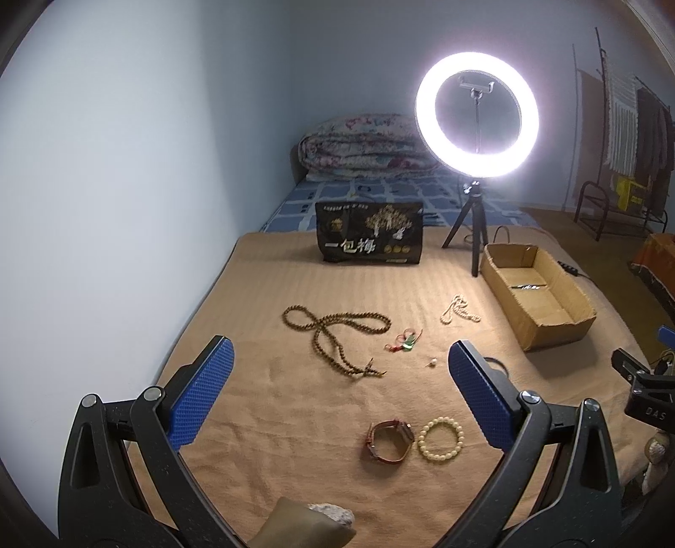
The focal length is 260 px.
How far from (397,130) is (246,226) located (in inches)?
32.74

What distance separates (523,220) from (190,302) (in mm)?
1065

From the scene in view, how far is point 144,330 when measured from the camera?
346mm

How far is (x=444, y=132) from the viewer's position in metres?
0.438

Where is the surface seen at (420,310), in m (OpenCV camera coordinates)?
(0.151, 0.082, 0.454)

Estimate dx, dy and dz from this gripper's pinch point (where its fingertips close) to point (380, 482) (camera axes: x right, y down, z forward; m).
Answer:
(0.049, 0.216, 0.088)

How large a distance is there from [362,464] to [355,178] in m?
1.211

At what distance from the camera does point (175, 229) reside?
0.443 metres

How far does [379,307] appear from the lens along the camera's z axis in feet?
1.548

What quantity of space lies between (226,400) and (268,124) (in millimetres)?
955

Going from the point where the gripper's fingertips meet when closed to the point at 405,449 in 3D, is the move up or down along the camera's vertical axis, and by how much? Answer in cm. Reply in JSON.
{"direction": "down", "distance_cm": 18.9}

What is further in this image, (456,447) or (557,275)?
(557,275)

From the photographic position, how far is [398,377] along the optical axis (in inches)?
13.48

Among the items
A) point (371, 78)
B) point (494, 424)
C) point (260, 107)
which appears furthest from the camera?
point (371, 78)

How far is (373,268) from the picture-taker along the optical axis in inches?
22.84

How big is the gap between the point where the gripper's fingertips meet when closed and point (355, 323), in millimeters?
317

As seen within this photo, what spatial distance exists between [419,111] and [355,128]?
780 mm

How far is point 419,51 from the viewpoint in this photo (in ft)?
3.804

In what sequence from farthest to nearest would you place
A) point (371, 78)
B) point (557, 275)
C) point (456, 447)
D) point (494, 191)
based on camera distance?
1. point (371, 78)
2. point (494, 191)
3. point (557, 275)
4. point (456, 447)

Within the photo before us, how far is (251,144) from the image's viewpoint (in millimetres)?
765

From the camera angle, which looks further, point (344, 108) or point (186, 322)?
point (344, 108)

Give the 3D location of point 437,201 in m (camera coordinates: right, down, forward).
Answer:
(0.392, -0.253, 0.957)

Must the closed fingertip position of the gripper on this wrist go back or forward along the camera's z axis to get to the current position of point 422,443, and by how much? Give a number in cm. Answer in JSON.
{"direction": "forward", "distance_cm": 12.2}

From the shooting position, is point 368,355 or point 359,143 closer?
point 368,355

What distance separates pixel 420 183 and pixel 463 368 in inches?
47.27

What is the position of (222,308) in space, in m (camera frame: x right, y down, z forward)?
(-0.238, 0.088, 0.495)

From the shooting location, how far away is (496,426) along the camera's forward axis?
0.062 metres
